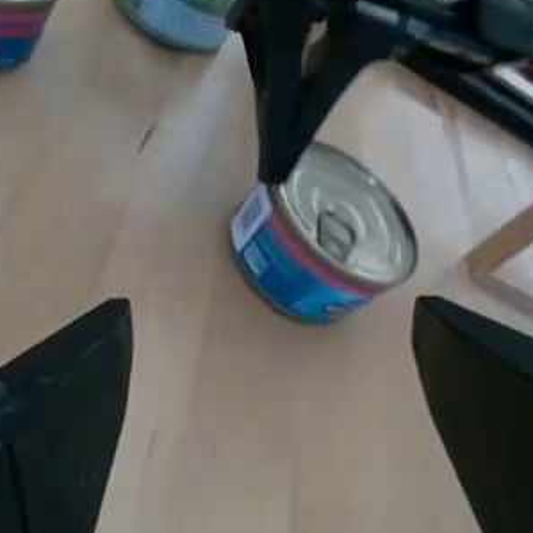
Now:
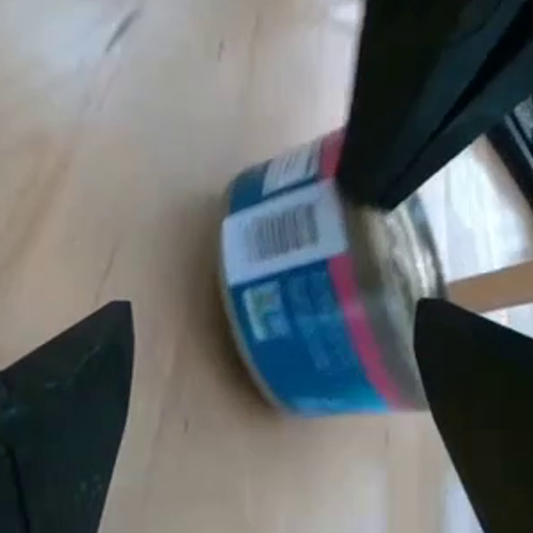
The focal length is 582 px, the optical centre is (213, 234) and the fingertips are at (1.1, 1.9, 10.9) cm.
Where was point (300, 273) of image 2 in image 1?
[260, 233]
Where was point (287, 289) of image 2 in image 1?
[259, 243]
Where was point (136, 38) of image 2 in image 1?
[154, 142]
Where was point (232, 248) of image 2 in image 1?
[235, 233]
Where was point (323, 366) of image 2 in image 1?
[291, 278]
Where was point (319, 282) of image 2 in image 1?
[269, 234]
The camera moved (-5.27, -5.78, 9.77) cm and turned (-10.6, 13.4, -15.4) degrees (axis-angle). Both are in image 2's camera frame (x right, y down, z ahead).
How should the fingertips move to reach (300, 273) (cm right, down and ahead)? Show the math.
In image 1: (260, 233)
Lens distortion: small
Without the rotation = (260, 233) rotated by (10.6, -13.4, 15.4) degrees = (137, 119)
Disparity in x = 137 - 300 = -163 px
Pixels from centre = 137 - 213 = -76 px
Depth = (focal length * move right - pixels from centre * move ahead) / disparity = (582 * (-5.27) - (-76) * 9.77) / (-163) = (-3067.14 - (-742.52)) / (-163) = -2324.62 / (-163) = 14.3 cm
Right of the camera = (x - centre x) * depth / focal length = (300 - 213) * 14.3 / 582 = 2.1 cm
Down from the camera = (y - centre y) * depth / focal length = (273 - 234) * 14.3 / 582 = 1.0 cm
Offset = (right, down, depth) - fingertips = (2.1, 1.0, 14.3) - (1.1, 1.9, 10.9) = (1.0, -0.9, 3.4) cm
Would closing now pinch that exact spot? no
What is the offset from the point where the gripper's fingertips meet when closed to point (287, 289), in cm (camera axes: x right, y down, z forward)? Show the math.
In image 1: (259, 243)
Lens distortion: small
Without the rotation = (259, 243) rotated by (10.6, -13.4, 15.4) degrees = (134, 128)
Disparity in y = 128 - 289 = -161 px
Pixels from centre = 128 - 234 = -106 px
Depth = (focal length * move down - pixels from centre * move ahead) / disparity = (582 * (-5.78) - (-106) * 9.77) / (-161) = (-3363.96 - (-1035.62)) / (-161) = -2328.34 / (-161) = 14.5 cm
Right of the camera = (x - centre x) * depth / focal length = (287 - 213) * 14.5 / 582 = 1.8 cm
Down from the camera = (y - centre y) * depth / focal length = (289 - 234) * 14.5 / 582 = 1.4 cm
Offset = (right, down, depth) - fingertips = (1.8, 1.4, 14.5) - (1.1, 1.9, 10.9) = (0.7, -0.5, 3.6) cm
Would closing now pinch that exact spot? no
